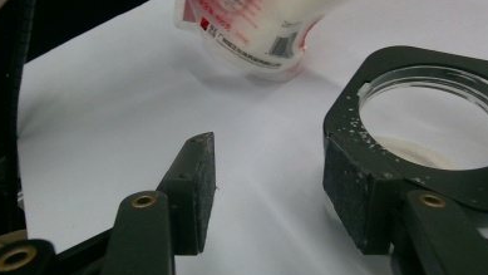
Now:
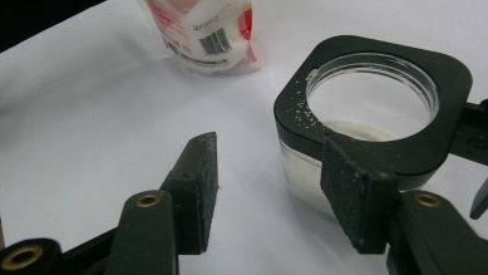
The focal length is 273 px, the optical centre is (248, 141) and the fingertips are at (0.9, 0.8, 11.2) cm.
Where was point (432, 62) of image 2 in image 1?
out of view
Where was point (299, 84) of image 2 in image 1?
[350, 100]
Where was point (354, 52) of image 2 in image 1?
[412, 64]
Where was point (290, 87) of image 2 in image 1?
[340, 103]
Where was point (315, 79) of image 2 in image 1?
[367, 94]
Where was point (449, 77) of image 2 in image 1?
out of view
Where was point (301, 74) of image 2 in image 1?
[353, 89]
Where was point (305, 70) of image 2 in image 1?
[357, 84]
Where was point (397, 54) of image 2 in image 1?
[463, 68]
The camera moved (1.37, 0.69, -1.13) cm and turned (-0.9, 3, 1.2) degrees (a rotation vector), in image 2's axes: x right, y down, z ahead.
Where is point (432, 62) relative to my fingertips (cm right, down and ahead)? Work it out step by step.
In image 1: out of view, so can't triangulate
Depth ≈ 12.6 cm
Right of the camera = (x - centre x) · depth / focal length = (432 - 248) · 12.6 / 273 = 8.5 cm
Down from the camera = (y - centre y) · depth / focal length = (62 - 141) · 12.6 / 273 = -3.6 cm
From the fingertips = (right, down, depth) - fingertips = (8.5, -3.6, 12.6) - (0.9, 0.8, 11.2) = (7.6, -4.4, 1.4) cm
Is that point where the fingertips would close? no
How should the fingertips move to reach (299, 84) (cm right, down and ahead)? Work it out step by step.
In image 1: (350, 100)
Lens distortion: small
Without the rotation = (350, 100) rotated by (0.9, -3, -1.2) degrees = (333, 94)
Shift in x = 333 - 299 = 34 px
Pixels from centre = 333 - 248 = 85 px
Depth = (focal length · move right - pixels from centre · move ahead) / shift = (273 · 1.37 - 85 · (-1.13)) / 34 = (374.01 - (-96.05)) / 34 = 470.06 / 34 = 13.8 cm
Right of the camera = (x - centre x) · depth / focal length = (299 - 248) · 13.8 / 273 = 2.6 cm
Down from the camera = (y - centre y) · depth / focal length = (84 - 141) · 13.8 / 273 = -2.9 cm
From the fingertips = (right, down, depth) - fingertips = (2.6, -2.9, 13.8) - (0.9, 0.8, 11.2) = (1.7, -3.7, 2.6) cm
Is that point where the fingertips would close? no
